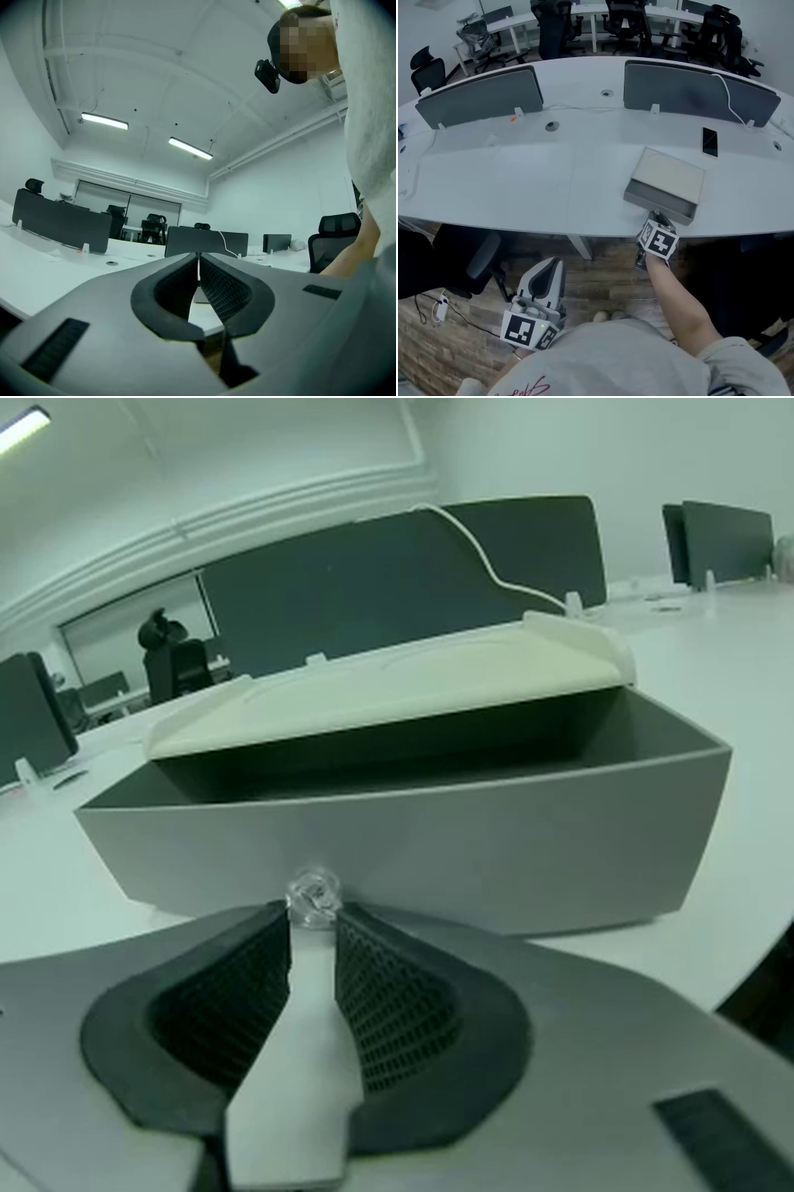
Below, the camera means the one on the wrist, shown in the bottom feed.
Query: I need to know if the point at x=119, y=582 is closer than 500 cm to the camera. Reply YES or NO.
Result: YES.
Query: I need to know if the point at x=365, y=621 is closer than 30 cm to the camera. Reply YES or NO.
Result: NO.
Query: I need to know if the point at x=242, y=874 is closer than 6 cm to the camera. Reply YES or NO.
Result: NO.
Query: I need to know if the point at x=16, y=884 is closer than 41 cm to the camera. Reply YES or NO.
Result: YES.
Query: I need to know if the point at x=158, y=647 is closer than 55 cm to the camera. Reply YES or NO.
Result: NO.
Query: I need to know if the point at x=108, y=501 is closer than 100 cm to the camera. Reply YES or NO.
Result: NO.
